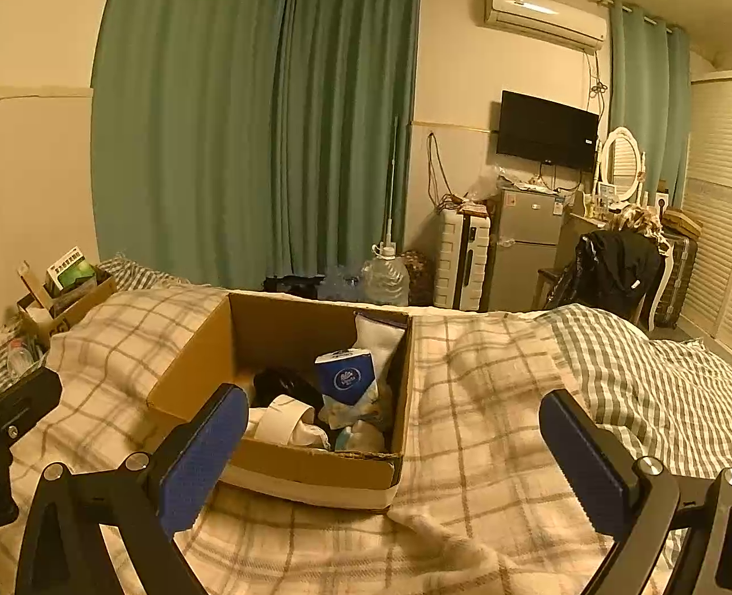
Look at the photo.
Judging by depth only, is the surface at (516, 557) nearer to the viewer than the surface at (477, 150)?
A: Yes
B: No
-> A: Yes
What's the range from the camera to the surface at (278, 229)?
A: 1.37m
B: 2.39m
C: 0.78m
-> B: 2.39m
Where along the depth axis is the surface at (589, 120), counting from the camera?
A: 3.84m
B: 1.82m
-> B: 1.82m
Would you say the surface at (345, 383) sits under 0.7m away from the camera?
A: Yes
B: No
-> A: Yes
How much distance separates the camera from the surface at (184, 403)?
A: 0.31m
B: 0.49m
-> A: 0.31m
